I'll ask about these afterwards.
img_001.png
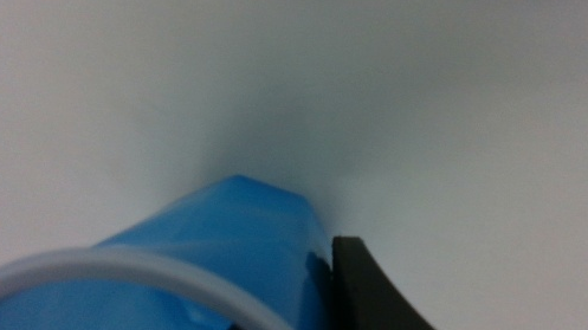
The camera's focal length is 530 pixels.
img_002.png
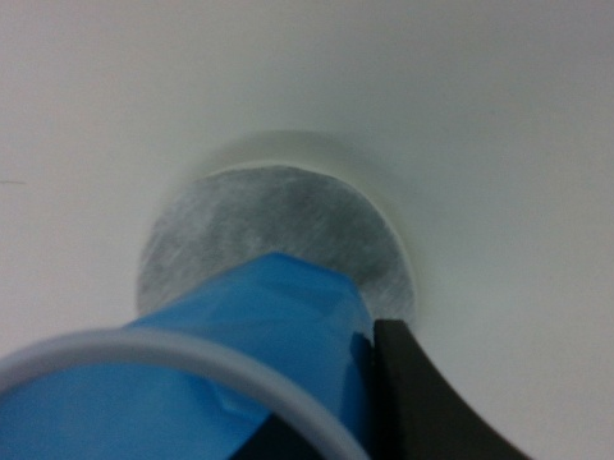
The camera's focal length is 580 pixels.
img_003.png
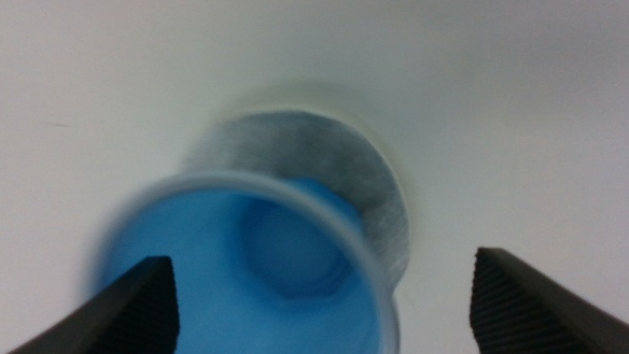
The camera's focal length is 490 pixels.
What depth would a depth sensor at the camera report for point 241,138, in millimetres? Roughly 170 millimetres.
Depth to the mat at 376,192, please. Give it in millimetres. Roughly 166 millimetres.
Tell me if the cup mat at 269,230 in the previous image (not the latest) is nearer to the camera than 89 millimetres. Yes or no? No.
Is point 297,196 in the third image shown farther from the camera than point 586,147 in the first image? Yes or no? Yes.
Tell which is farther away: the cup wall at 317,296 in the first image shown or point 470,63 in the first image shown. Point 470,63 in the first image shown.
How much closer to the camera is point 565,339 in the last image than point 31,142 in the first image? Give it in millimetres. 67 millimetres.
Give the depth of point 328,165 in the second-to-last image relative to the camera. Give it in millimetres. Roughly 156 millimetres.
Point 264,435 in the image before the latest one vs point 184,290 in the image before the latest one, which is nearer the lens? Point 264,435 in the image before the latest one.
